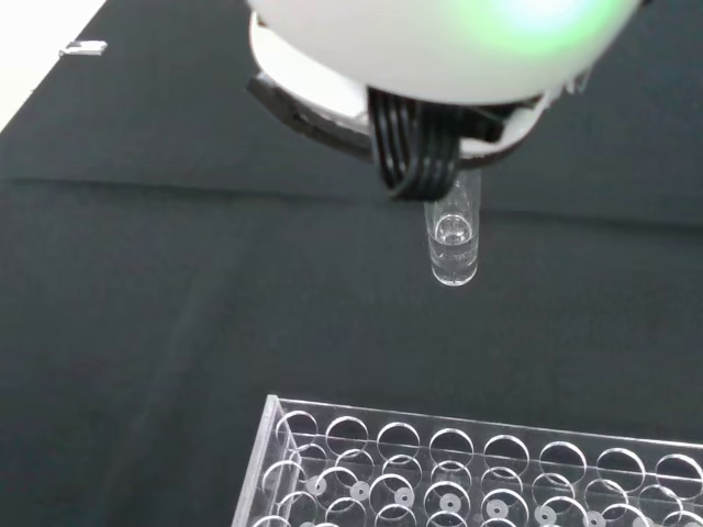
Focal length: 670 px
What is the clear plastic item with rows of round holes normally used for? Holding test tubes upright
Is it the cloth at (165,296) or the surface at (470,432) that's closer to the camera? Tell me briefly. The surface at (470,432), it seems.
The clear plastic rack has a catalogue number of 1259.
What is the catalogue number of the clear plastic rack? 1259
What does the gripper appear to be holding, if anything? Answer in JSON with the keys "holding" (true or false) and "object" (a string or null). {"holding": true, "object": "clear tube with liquid in it"}
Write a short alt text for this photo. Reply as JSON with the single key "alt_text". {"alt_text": "A white robot gripper with a green light above a dark cloth, with a clear tube of liquid below it and a clear plastic rack nearby"}
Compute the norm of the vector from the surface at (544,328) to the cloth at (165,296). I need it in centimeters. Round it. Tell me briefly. Around 25 centimetres.
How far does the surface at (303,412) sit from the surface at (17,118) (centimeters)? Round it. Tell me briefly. Somewhere around 42 centimetres.
